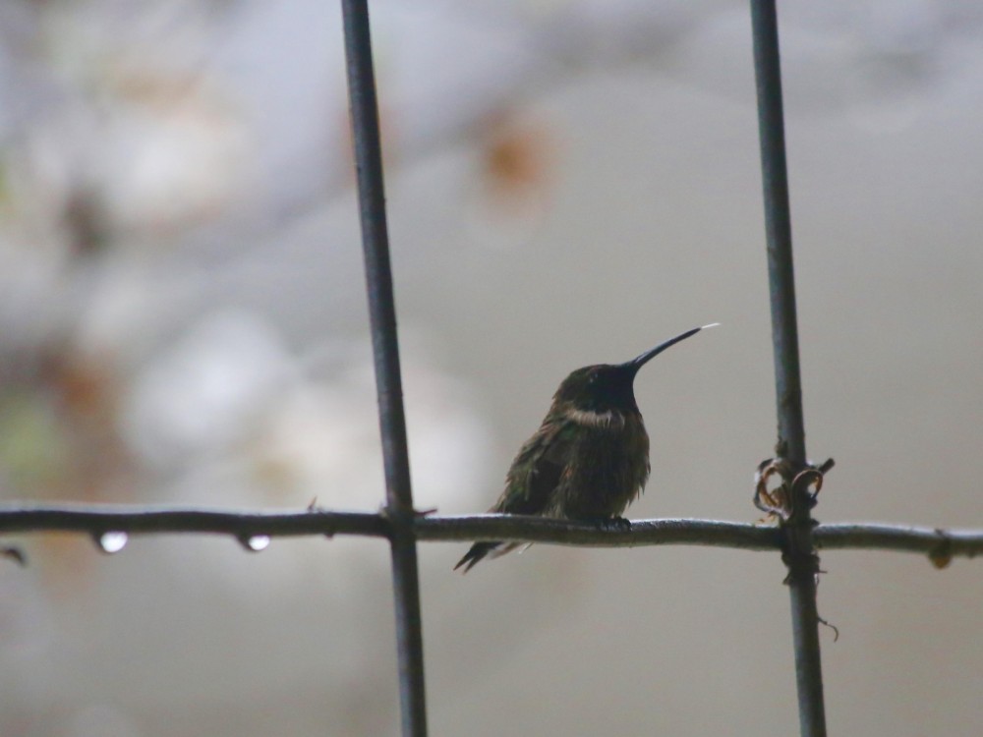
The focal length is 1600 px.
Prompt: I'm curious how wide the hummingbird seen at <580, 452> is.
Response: 2.9 cm

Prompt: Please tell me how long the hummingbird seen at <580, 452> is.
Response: 8.5 cm

